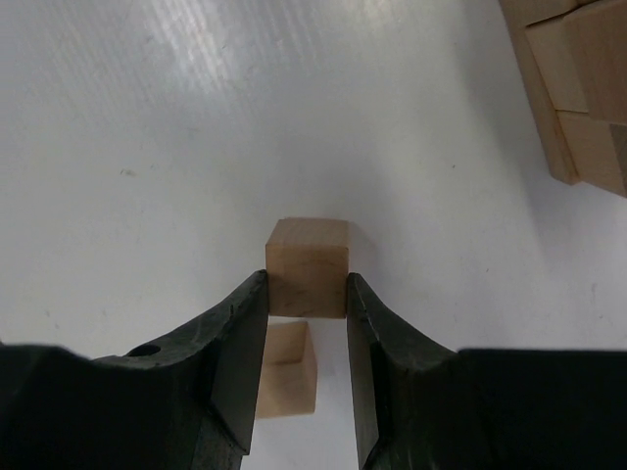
distance camera the wood block at (306, 249)
Its depth is about 139 millimeters.
need width of the wood block at (306, 249)
Around 30 millimeters, I'd say.
